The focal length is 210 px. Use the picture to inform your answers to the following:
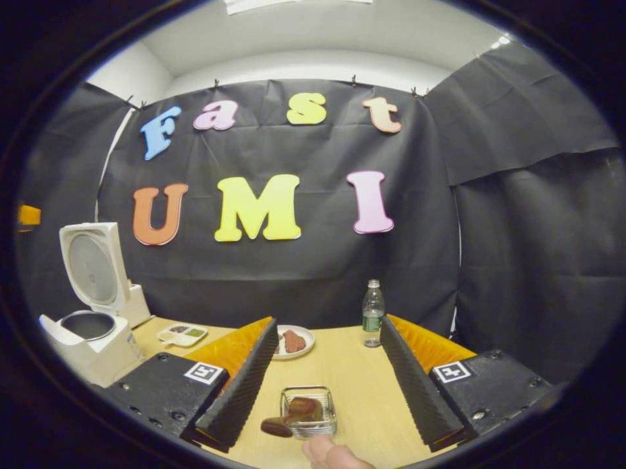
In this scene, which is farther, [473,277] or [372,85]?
[372,85]

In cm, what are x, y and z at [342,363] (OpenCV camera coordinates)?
(6.8, 36.5, 42.2)

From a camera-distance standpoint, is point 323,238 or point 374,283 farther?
point 323,238

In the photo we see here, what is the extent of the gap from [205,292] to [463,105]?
1.52 metres

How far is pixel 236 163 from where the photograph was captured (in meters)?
0.81

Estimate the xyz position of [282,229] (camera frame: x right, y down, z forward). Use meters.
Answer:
(-0.118, -0.022, 0.806)

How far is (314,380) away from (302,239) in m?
0.57

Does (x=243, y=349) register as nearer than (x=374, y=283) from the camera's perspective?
Yes

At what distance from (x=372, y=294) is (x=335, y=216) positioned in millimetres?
404

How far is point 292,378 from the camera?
364 millimetres

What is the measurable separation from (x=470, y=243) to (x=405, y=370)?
3.026ft

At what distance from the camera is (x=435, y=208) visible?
2.731 feet

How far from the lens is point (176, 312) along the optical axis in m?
0.71

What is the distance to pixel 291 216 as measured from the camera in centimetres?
81.4

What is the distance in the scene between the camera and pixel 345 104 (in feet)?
2.87

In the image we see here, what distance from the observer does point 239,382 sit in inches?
2.58

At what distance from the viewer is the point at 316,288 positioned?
0.79 metres

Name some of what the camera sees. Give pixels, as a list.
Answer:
- small wire-mesh chopstick holder [308, 420]
